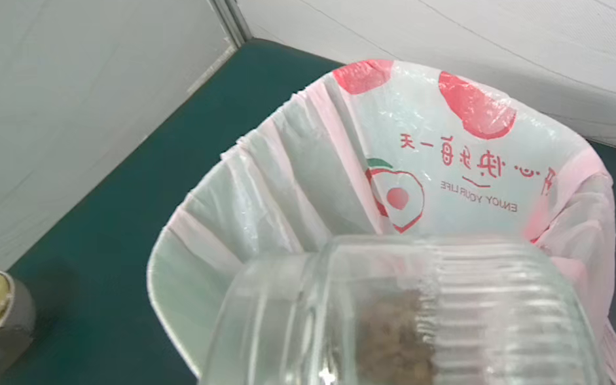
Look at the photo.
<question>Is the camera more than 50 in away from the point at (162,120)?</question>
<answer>No.</answer>
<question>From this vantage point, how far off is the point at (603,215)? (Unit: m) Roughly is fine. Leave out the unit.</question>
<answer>0.19</answer>
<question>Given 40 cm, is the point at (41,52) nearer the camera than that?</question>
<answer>No.</answer>
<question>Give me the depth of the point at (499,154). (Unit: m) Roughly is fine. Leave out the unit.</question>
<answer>0.26</answer>
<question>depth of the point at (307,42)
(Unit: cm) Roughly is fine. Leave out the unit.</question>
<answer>79</answer>
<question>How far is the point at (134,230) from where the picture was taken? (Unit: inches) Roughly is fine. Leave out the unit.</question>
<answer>27</answer>
